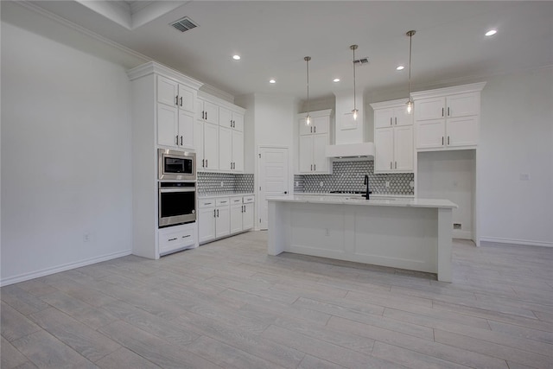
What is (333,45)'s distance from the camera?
3.86 metres

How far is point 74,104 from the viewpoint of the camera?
3.33m

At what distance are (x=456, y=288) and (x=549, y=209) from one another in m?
3.48

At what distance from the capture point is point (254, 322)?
6.76 feet

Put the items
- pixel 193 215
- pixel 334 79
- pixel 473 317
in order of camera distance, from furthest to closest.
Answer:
1. pixel 334 79
2. pixel 193 215
3. pixel 473 317

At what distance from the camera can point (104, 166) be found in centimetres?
365

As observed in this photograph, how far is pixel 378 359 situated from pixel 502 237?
4827 mm

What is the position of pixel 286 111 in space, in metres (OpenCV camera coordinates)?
(0.25, -1.82, 6.18)

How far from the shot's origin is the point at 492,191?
4840 mm

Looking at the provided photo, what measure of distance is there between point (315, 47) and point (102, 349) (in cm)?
438

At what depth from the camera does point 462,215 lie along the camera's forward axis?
5.09 metres

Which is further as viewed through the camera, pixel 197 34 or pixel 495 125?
pixel 495 125

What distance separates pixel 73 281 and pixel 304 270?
2.76m

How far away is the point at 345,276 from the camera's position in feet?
9.96

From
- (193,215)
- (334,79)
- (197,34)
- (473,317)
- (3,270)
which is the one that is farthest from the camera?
(334,79)

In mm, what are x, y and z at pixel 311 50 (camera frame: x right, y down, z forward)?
(566, -2168, 4031)

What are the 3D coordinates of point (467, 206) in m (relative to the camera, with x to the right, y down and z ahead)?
(3.86, 0.45, 5.04)

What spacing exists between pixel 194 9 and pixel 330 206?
3.13 meters

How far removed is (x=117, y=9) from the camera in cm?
325

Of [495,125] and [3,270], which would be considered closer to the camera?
[3,270]

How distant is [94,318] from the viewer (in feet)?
7.00

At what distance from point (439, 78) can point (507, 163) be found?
209 cm
